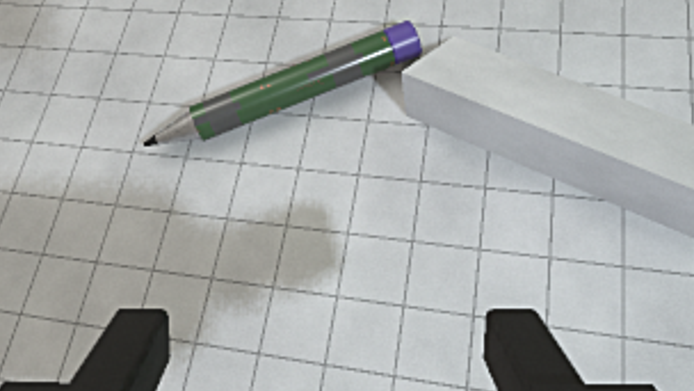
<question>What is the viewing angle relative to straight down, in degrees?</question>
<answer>approx. 24 degrees</answer>
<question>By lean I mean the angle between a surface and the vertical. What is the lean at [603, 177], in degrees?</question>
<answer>approx. 0 degrees</answer>
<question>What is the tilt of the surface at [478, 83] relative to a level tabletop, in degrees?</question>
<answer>approx. 37 degrees</answer>
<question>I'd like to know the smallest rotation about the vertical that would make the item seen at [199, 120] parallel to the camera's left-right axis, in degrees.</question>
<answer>approx. 21 degrees</answer>
